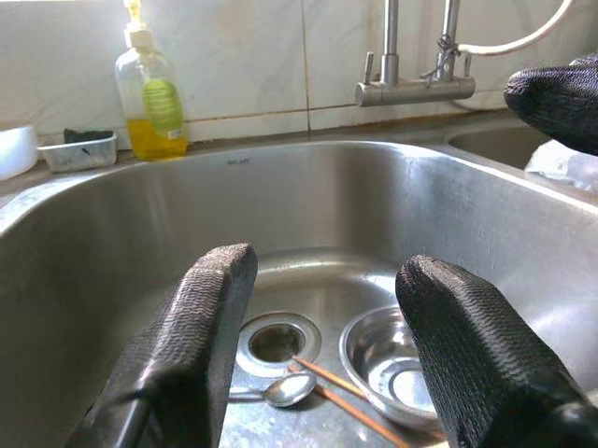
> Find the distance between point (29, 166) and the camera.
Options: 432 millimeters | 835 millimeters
432 millimeters
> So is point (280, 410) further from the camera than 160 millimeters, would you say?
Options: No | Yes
Yes
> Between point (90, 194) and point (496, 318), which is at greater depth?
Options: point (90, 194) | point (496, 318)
point (90, 194)
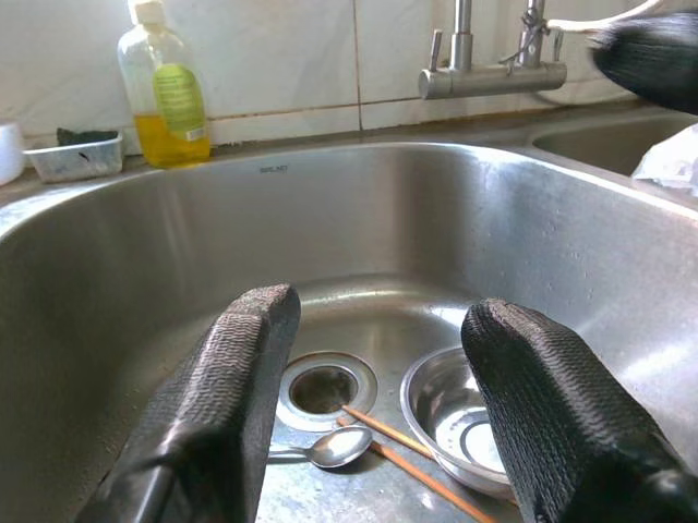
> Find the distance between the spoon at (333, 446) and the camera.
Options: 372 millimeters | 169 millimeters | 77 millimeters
372 millimeters
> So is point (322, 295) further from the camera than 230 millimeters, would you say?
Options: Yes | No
Yes
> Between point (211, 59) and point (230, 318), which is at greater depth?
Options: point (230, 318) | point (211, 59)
point (211, 59)
